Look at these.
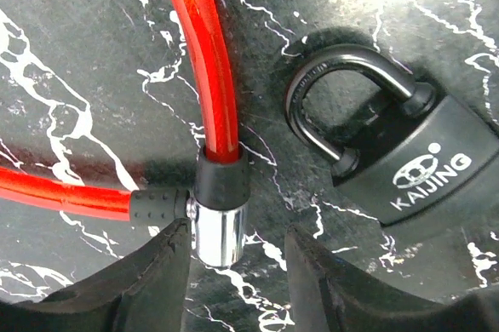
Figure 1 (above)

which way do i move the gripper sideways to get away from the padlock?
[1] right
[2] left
2
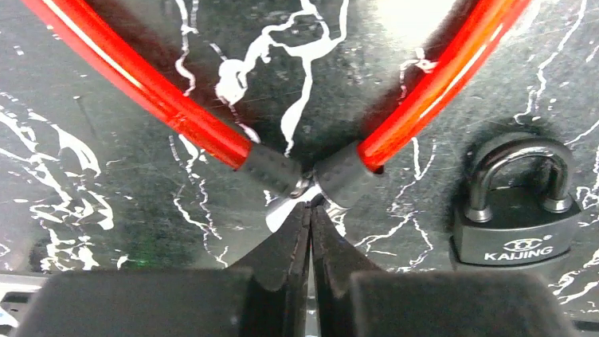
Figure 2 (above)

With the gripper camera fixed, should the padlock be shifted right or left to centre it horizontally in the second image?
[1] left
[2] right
1
